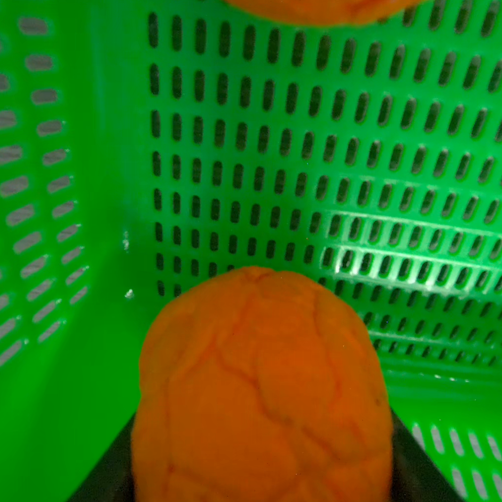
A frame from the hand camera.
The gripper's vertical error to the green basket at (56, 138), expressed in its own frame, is 68 mm up.
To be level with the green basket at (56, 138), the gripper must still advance 24 mm.
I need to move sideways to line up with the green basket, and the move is 52 mm left.
